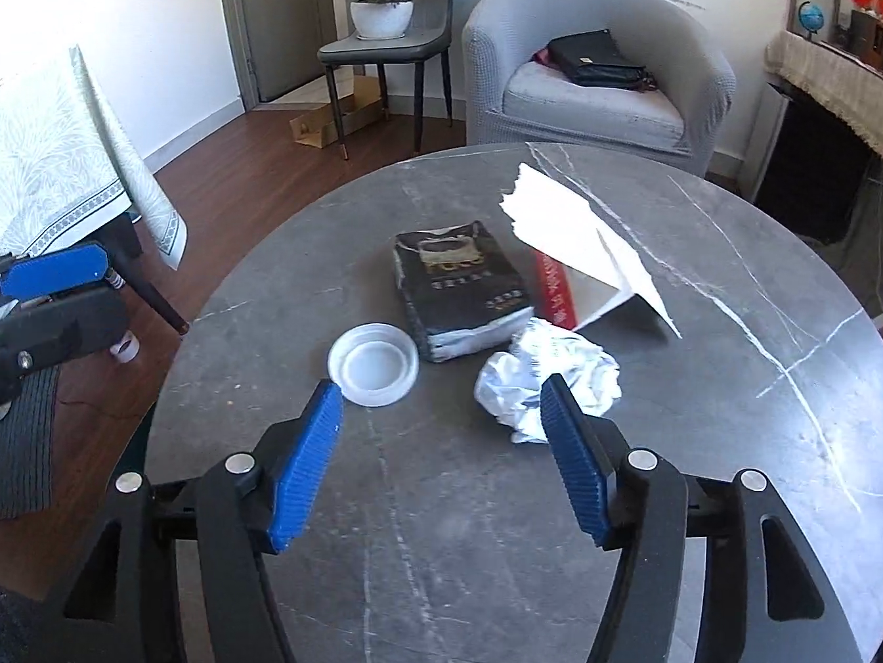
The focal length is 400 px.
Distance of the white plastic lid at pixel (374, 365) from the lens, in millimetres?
~184 mm.

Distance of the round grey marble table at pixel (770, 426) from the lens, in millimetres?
~144 mm.

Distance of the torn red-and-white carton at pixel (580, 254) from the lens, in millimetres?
~168 mm.

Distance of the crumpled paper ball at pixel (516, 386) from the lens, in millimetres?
~147 mm.

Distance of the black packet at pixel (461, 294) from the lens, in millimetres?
~192 mm.

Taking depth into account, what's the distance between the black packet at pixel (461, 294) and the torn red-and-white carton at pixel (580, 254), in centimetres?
~5.9 cm.

